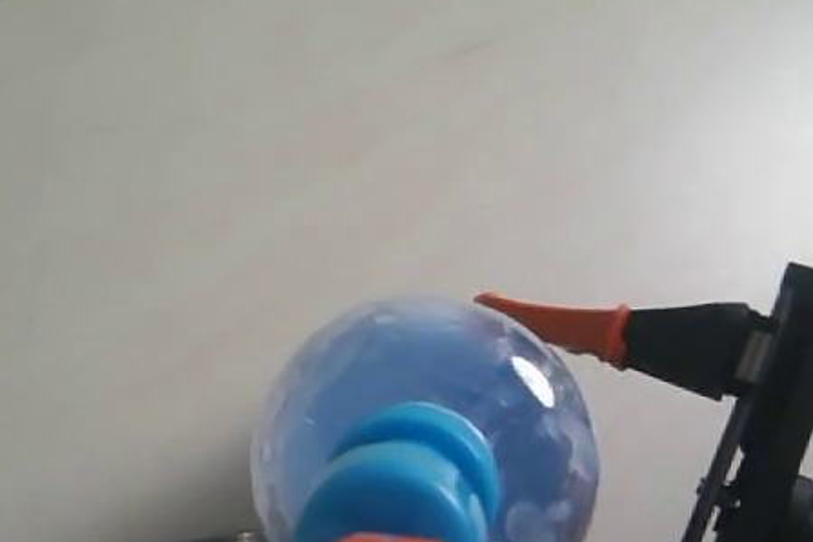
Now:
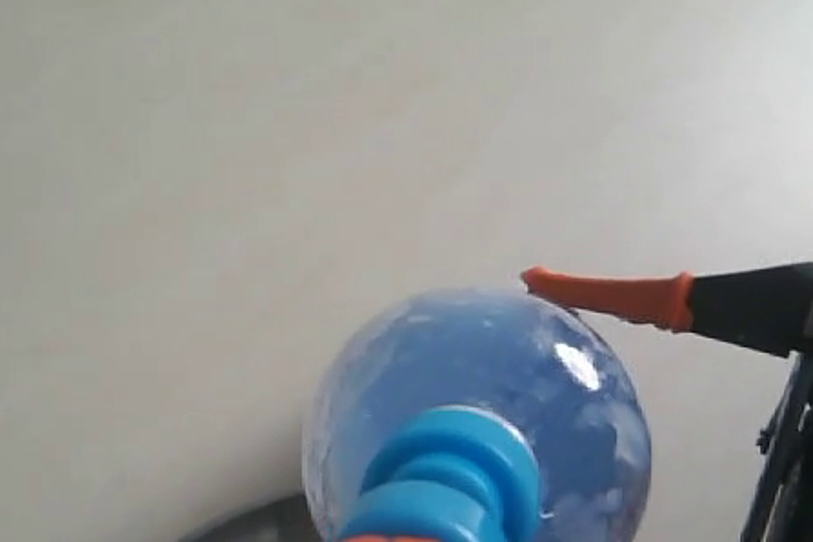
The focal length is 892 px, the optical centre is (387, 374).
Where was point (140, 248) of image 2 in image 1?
[81, 267]
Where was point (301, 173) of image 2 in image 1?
[256, 205]
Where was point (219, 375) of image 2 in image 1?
[151, 404]
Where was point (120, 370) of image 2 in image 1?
[47, 391]
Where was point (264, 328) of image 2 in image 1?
[204, 359]
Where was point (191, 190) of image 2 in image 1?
[141, 212]
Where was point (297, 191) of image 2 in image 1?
[251, 223]
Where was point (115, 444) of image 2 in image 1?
[32, 469]
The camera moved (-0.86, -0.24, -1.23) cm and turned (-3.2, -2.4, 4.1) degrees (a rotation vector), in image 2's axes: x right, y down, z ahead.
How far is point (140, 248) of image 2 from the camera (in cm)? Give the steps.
Same point in image 1: (81, 267)
Lens distortion: small
Without the rotation = (81, 267) rotated by (3.2, 2.4, -4.1) degrees = (111, 239)
Parallax in x = 111 − 140 = -29 px
Pixels from centre = 111 − 387 = -276 px
Depth = (focal length × move right − pixels from centre × move ahead) / parallax = (892 × (-0.86) − (-276) × (-1.23)) / (-29) = (-767.12 − 339.48) / (-29) = -1106.6 / (-29) = 38.2 cm
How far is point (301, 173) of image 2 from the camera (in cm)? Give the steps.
Same point in image 1: (256, 205)
Lens distortion: small
Without the rotation = (256, 205) rotated by (3.2, 2.4, -4.1) degrees = (279, 163)
Parallax in x = 279 − 301 = -22 px
Pixels from centre = 279 − 387 = -108 px
Depth = (focal length × move right − pixels from centre × move ahead) / parallax = (892 × (-0.86) − (-108) × (-1.23)) / (-22) = (-767.12 − 132.84) / (-22) = -899.96 / (-22) = 40.9 cm
